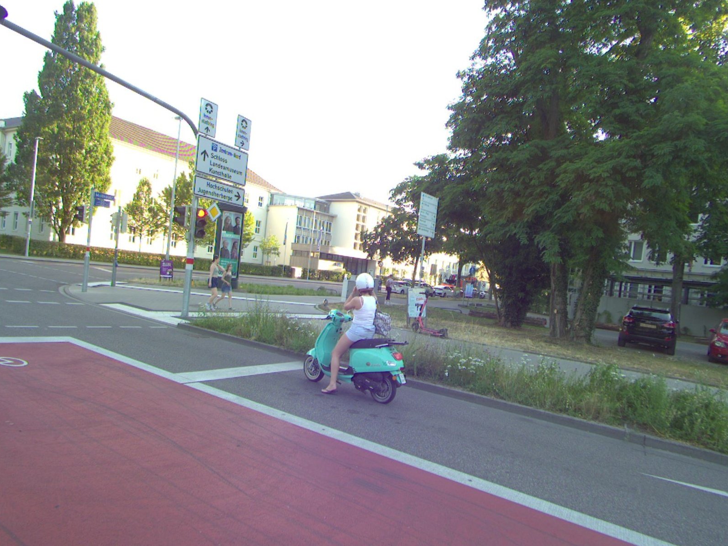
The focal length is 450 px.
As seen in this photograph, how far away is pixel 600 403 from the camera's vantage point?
21.7 ft

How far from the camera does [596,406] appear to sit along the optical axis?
21.5ft

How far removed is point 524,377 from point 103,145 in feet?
136

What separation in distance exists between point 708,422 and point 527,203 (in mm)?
9712

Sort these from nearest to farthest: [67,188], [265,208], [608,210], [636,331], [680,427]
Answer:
[680,427] → [608,210] → [636,331] → [67,188] → [265,208]

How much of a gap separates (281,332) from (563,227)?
32.7 feet

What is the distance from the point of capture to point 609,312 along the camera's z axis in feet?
107

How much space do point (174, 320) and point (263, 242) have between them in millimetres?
51295

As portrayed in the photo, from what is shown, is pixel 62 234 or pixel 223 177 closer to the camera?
pixel 223 177

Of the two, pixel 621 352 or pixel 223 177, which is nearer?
pixel 223 177

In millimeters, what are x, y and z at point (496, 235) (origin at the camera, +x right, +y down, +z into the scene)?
(4982, -1349, 17091)

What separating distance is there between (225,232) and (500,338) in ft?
51.5

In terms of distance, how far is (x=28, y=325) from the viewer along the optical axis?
8.39 metres

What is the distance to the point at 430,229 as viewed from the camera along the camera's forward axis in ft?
47.3

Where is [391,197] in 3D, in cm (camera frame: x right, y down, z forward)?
(236, -643, 4027)

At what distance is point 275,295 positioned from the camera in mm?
24491

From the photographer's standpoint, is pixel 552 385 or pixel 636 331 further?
pixel 636 331

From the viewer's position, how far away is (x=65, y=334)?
804cm

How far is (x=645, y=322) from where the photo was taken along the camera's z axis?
16.7 m

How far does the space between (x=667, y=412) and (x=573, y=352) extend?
21.6 ft

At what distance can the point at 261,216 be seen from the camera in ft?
247

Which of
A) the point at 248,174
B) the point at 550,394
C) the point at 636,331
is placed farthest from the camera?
the point at 636,331

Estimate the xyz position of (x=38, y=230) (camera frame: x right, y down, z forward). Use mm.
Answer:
(-35848, -4562, 48658)
